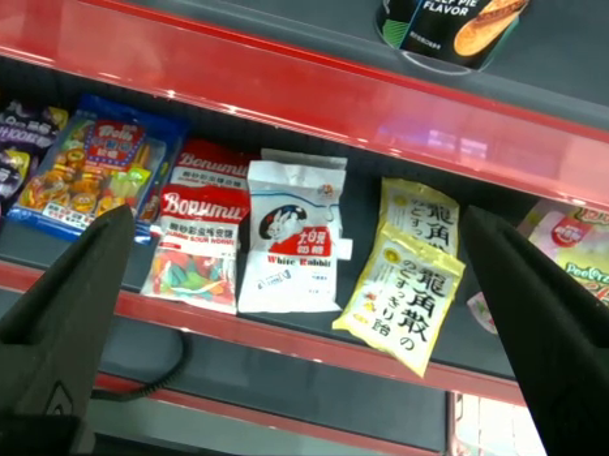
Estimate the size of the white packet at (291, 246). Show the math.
True span ≈ 21.4 cm
Opposite edges: (288, 311), (295, 165)
Apparent span = √((295 − 288)² + (311 − 165)²) = 146 px
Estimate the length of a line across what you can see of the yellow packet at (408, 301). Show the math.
True span ≈ 12.6 cm
Opposite edges: (360, 277), (442, 319)
Apparent span = √((442 − 360)² + (319 − 277)²) = 92 px
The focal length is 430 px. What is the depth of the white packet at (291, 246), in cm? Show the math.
Distance = focal length × true span / apparent span = 430 × 21.4 / 146 = 63.0 cm
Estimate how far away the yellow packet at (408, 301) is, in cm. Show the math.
Distance = focal length × true span / apparent span = 430 × 12.6 / 92 = 58.9 cm
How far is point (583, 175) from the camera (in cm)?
29.9
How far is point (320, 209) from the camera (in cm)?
62.0
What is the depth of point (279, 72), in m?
0.277
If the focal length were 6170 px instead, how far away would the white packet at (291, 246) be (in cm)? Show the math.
Distance = focal length × true span / apparent span = 6170 × 21.4 / 146 = 904.4 cm
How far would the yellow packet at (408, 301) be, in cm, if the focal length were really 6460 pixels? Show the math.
Distance = focal length × true span / apparent span = 6460 × 12.6 / 92 = 884.7 cm
